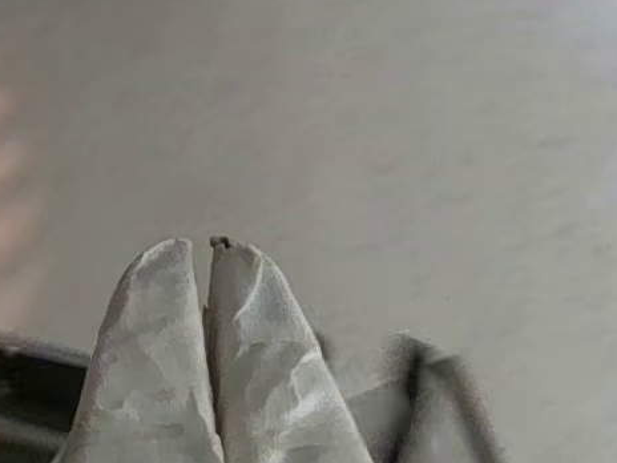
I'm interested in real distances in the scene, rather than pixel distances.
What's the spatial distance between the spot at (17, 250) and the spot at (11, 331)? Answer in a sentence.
They're about 3.6 centimetres apart.
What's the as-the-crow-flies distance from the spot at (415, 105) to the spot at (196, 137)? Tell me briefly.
Best guess: 9.9 centimetres.
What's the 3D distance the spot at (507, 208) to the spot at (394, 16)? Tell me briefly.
Straight line: 9.9 centimetres.
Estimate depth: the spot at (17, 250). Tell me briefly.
Close to 36.5 centimetres.
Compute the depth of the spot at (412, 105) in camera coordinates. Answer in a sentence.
I'd estimate 40.7 centimetres.
